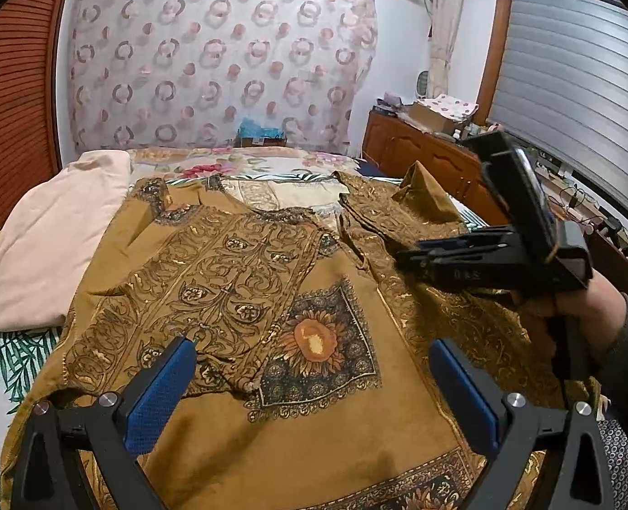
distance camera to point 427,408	0.15 metres.
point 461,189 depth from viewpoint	1.40 metres.
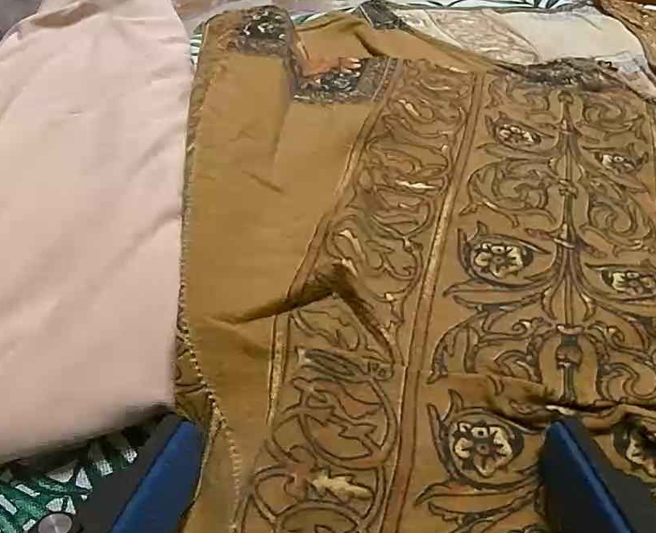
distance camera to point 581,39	0.26 metres.
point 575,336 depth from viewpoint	0.12 metres.
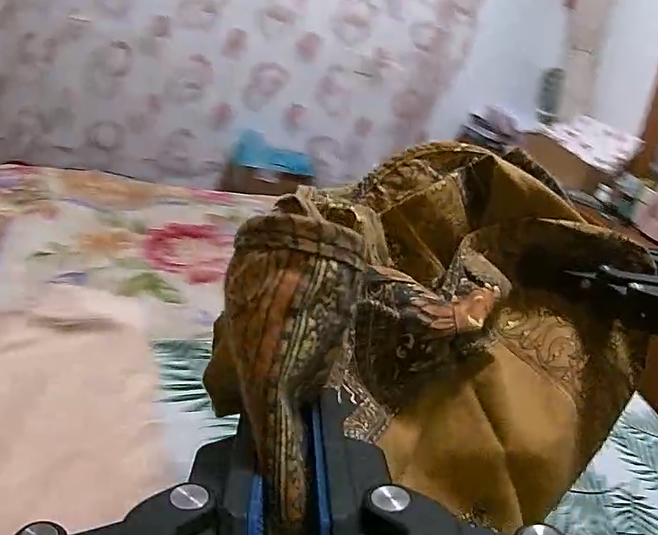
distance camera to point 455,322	0.16 metres.
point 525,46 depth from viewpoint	2.12 metres.
